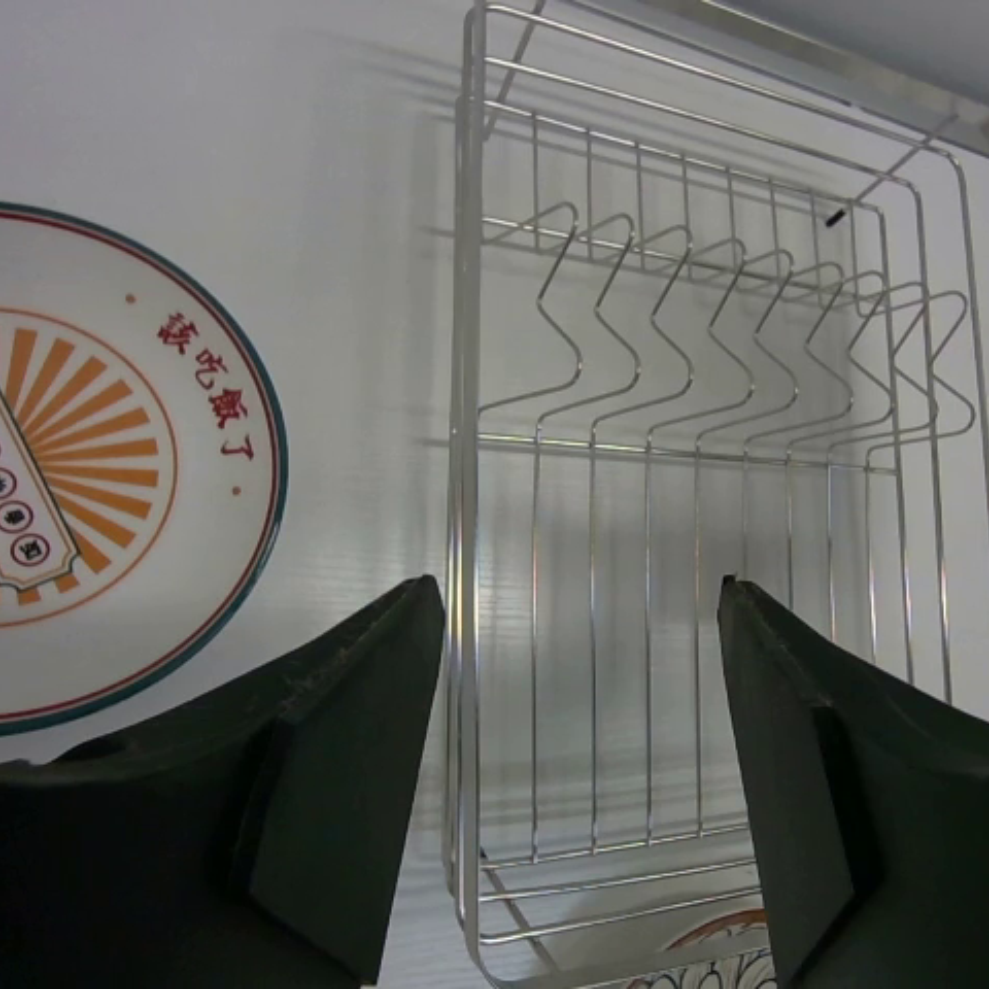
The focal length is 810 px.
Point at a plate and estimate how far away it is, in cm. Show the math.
Position in the image: (116, 448)
Edge pixels: (115, 233), (115, 701)
Span in the image = 701 − 233 = 468 px
Actual span ≈ 19.2 cm
Depth = focal length × actual span / span in the image = 810 × 19.2 / 468 = 33.2 cm
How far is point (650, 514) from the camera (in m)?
0.433
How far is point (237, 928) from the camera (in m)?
0.070
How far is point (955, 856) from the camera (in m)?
0.052
